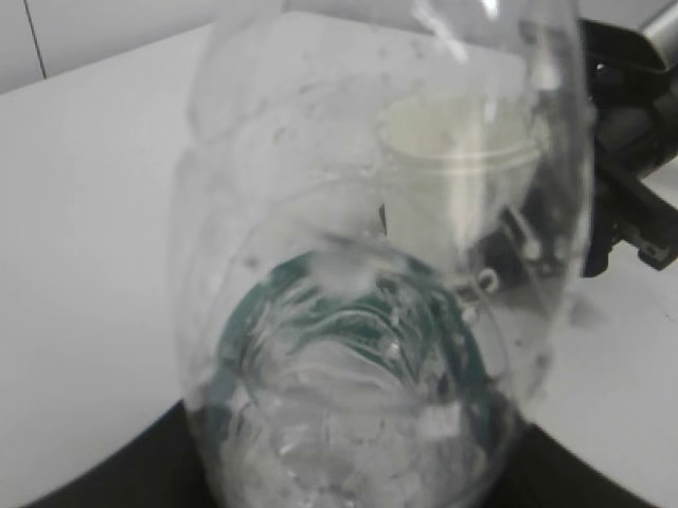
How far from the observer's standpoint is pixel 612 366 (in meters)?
0.246

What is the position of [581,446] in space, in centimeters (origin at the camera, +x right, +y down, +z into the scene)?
(9.5, 8.2, 20.8)

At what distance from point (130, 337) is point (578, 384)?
0.630 ft

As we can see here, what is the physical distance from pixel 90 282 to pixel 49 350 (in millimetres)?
38

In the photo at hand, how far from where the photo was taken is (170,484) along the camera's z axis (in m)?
0.069

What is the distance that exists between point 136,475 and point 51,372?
0.139 metres

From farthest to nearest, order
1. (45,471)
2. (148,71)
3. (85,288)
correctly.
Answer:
(148,71), (85,288), (45,471)

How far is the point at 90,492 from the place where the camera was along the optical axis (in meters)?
0.066

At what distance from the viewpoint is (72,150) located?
29.8cm

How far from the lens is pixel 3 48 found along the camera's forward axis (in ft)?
1.241

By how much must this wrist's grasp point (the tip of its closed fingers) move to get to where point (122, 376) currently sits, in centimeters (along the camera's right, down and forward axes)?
(-8.2, 1.7, 7.1)

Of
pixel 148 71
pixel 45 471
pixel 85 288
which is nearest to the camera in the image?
pixel 45 471

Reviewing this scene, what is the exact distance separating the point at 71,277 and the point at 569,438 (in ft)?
0.709

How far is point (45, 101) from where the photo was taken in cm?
33.5

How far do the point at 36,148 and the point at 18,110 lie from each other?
4.8 cm

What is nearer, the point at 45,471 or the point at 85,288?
the point at 45,471

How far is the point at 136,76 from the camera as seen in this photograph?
0.388 m

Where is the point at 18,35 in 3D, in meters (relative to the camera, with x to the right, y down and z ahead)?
(-0.241, -0.152, 0.389)

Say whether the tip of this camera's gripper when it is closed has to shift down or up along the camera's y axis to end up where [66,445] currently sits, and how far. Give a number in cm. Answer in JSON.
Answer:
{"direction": "down", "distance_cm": 3.3}

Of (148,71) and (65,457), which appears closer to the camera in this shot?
(65,457)

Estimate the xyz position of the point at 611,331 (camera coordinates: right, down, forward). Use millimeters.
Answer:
(137, 47, 266)

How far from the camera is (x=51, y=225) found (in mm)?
247

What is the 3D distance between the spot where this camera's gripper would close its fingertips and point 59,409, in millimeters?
115

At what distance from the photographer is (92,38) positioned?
42.5cm

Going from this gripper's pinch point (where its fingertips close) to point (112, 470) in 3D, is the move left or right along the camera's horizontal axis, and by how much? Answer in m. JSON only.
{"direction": "left", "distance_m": 0.034}

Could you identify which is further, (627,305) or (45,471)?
(627,305)

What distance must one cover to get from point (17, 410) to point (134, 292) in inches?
2.51
